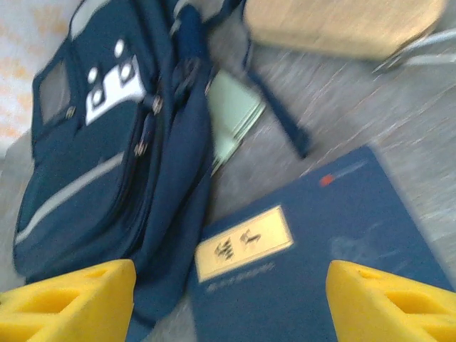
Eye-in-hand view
The bag at (107, 142) is how far from the camera (millimeters)?

290 millimeters

The gripper needs to line up with the bag at (107, 142); what side-to-side move does that take (millimeters)?

129 millimeters to the left

